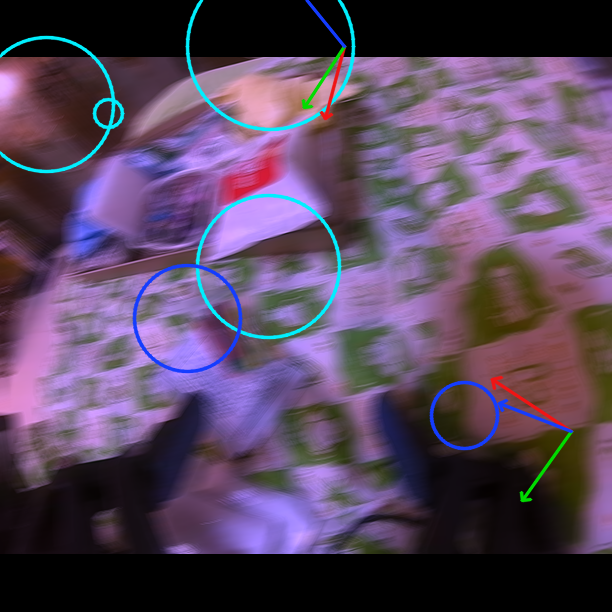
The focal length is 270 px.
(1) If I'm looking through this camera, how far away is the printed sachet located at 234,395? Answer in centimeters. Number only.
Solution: 15.0
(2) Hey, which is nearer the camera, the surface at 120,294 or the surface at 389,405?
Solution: surface at 389,405
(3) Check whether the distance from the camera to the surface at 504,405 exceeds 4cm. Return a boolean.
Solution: True
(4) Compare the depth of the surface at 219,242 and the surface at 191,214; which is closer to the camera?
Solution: surface at 219,242
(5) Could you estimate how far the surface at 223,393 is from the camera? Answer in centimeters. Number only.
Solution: 15.1
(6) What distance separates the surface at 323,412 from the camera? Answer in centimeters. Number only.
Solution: 14.0
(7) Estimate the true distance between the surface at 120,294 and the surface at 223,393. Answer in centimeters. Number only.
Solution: 15.8
